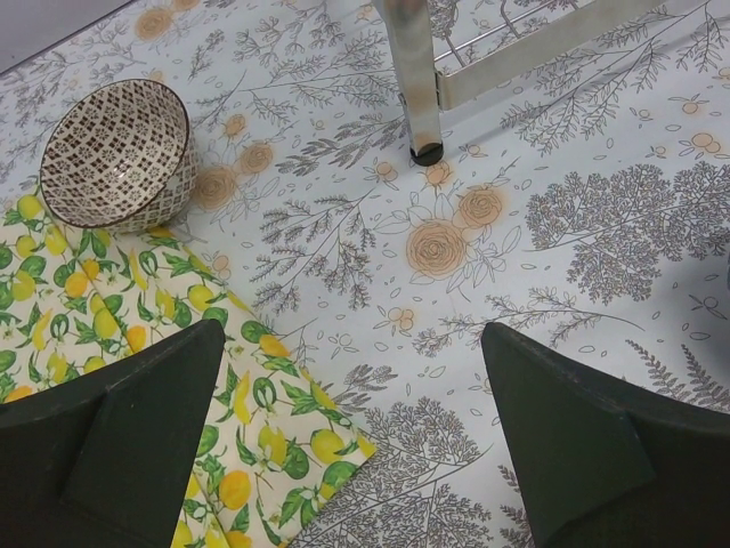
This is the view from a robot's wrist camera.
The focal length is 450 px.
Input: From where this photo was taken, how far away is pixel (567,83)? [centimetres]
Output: Roughly 30.9 cm
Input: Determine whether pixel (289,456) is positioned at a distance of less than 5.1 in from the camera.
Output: No
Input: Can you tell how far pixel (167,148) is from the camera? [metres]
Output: Roughly 0.356 m
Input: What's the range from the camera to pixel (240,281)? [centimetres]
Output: Roughly 32.5 cm
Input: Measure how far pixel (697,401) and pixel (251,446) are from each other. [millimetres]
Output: Roughly 258 mm
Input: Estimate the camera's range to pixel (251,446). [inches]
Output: Roughly 11.1 in
